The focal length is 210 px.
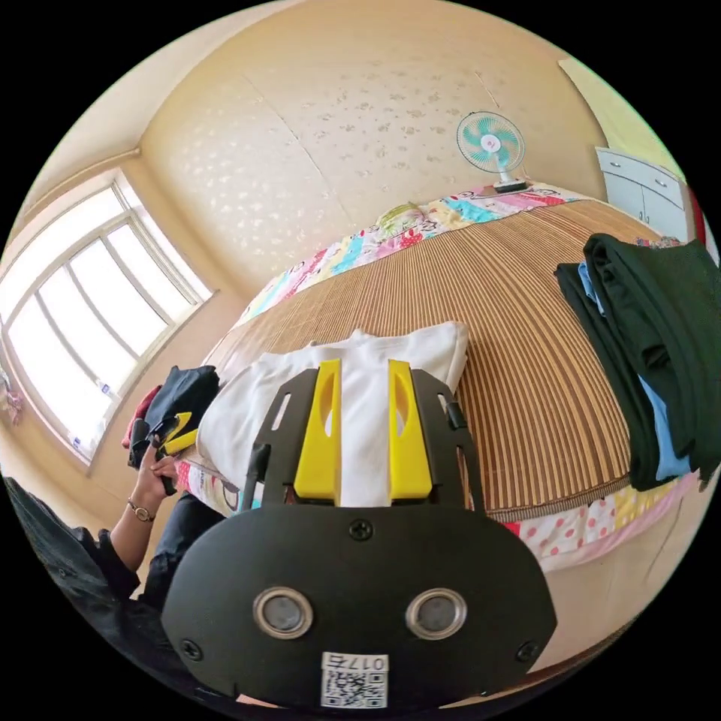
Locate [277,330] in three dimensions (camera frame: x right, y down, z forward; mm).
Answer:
(-365, -162, 868)

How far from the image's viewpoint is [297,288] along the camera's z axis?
3.936 ft

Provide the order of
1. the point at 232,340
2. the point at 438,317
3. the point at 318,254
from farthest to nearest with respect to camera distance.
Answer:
the point at 318,254, the point at 232,340, the point at 438,317

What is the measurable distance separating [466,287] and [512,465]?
1.341 ft

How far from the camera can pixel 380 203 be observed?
1.404 metres

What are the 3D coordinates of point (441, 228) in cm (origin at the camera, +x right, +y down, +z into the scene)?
(38.1, -65.0, 81.7)

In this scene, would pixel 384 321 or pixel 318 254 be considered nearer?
pixel 384 321

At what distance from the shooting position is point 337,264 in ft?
3.795

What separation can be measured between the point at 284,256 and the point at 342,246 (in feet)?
2.532

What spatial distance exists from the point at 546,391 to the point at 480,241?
60.1 cm

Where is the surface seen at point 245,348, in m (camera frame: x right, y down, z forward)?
(-0.573, -0.094, 0.951)

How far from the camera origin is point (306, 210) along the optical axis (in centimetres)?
151.9

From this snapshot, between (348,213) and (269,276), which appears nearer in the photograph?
(348,213)

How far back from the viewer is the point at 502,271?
0.415m

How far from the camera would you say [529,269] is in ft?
1.204

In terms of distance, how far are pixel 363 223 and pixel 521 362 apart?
1801 millimetres

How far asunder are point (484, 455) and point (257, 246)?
2.438m

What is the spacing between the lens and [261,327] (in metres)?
1.046

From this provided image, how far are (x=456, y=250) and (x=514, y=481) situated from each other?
68.0cm

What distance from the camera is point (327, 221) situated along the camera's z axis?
1.589 m

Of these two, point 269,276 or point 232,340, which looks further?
point 269,276

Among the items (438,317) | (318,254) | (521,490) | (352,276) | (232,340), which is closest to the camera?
(521,490)

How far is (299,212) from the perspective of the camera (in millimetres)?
1534
